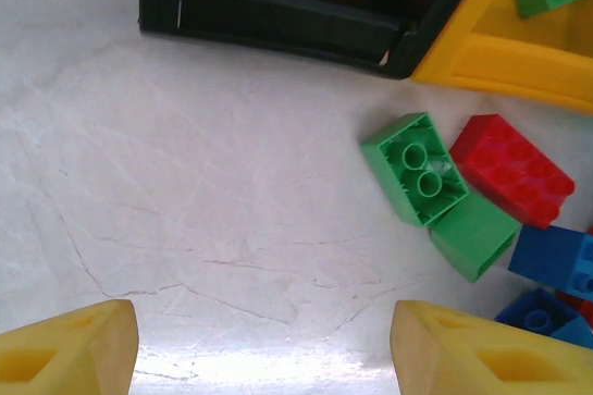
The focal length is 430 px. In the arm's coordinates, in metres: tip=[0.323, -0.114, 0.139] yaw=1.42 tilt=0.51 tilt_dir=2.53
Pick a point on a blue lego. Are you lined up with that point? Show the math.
Blue lego: at (570, 261)
Where the gripper would land: (203, 233)
Error right in the image ≈ 0.180 m
Error up in the image ≈ -0.017 m
Image right, in the arm's axes = (cos(yaw), sin(yaw)) = (cos(1.42), sin(1.42)) = (0.150, 0.989)
Image up, in the arm's axes = (-sin(yaw), cos(yaw)) = (-0.989, 0.150)
Move = error right * image right + error up * image up = 0.180 * (0.150, 0.989) + (-0.017) * (-0.989, 0.150) = (0.044, 0.175) m
Goal = tip + move = (0.323, -0.114) + (0.044, 0.175) = (0.367, 0.061) m
Length of the move = sqrt(0.044^2 + 0.175^2) = 0.180 m
Lined up (within 0.02 m)? 0.180 >= 0.02, so no
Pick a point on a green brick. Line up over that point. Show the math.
Green brick: at (411, 163)
Where the gripper would land: (203, 233)
Error right in the image ≈ 0.100 m
Error up in the image ≈ 0.033 m
Image right, in the arm's axes = (cos(yaw), sin(yaw)) = (cos(1.42), sin(1.42)) = (0.150, 0.989)
Image up, in the arm's axes = (-sin(yaw), cos(yaw)) = (-0.989, 0.150)
Move = error right * image right + error up * image up = 0.100 * (0.150, 0.989) + 0.033 * (-0.989, 0.150) = (-0.018, 0.104) m
Goal = tip + move = (0.323, -0.114) + (-0.018, 0.104) = (0.305, -0.010) m
Length of the move = sqrt((-0.018)^2 + 0.104^2) = 0.106 m
Lined up already (within 0.02 m)? 0.106 >= 0.02, so no
